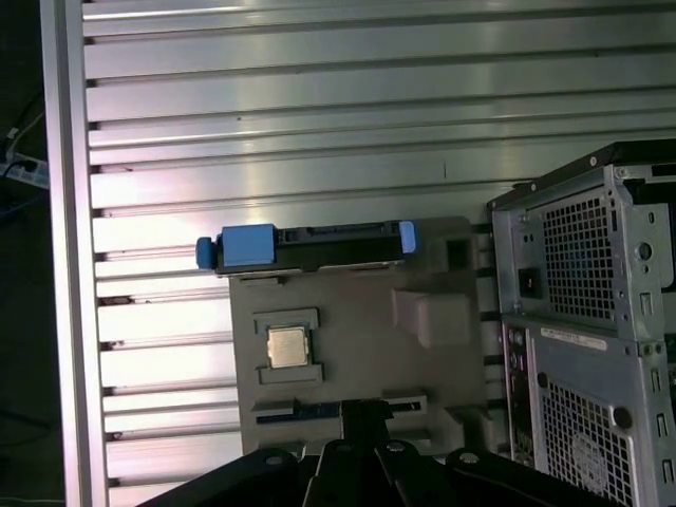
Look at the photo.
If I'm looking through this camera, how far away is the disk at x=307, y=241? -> 22.3 centimeters
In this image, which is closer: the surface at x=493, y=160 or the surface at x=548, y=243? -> the surface at x=548, y=243
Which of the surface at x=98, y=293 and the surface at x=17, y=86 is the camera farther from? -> the surface at x=17, y=86
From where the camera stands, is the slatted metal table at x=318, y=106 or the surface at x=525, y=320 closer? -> the surface at x=525, y=320
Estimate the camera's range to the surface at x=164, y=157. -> 38.0 centimeters
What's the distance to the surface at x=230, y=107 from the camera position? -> 38.4 centimeters
